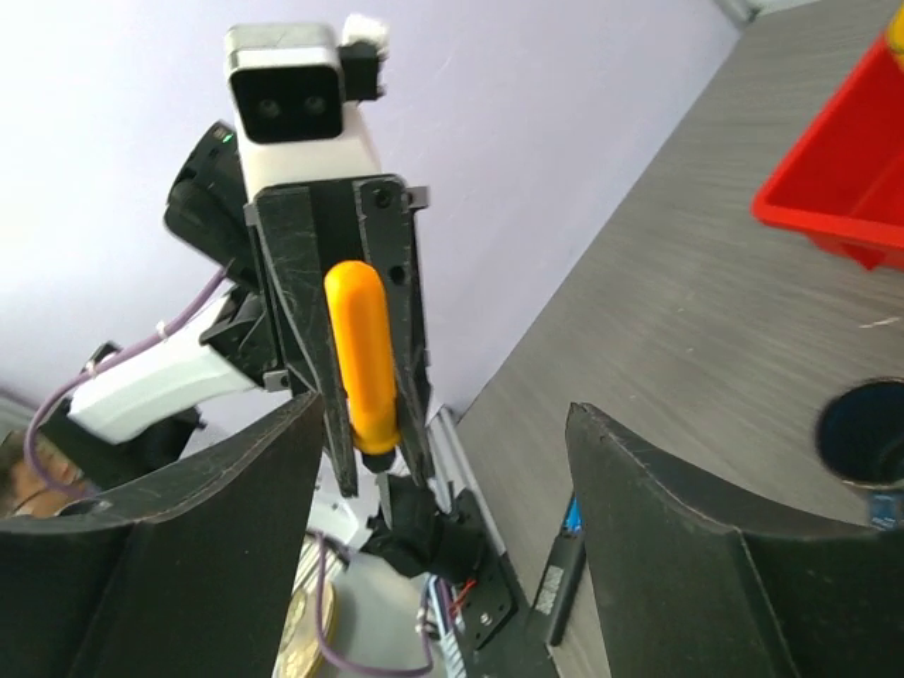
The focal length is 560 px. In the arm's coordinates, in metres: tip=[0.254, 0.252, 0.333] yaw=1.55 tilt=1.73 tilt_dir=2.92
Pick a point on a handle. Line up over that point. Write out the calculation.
Handle: pixel (360, 352)
Spot straight below the gripper: below the image
Offset right in the image ~ -0.016 m
Offset up in the image ~ 0.023 m
Image right, in the arm's axes = (cos(yaw), sin(yaw)) = (cos(1.55), sin(1.55)) = (0.021, 1.000)
Image up, in the arm's axes = (-sin(yaw), cos(yaw)) = (-1.000, 0.021)
Move = offset right * image right + offset up * image up = -0.016 * (0.021, 1.000) + 0.023 * (-1.000, 0.021) = (-0.023, -0.016) m
New position = tip + move = (0.254, 0.252) + (-0.023, -0.016) = (0.231, 0.236) m
Distance to move = sqrt((-0.023)**2 + (-0.016)**2) = 0.028 m
Lined up before the move (within 0.02 m)? 0.028 >= 0.02, so no
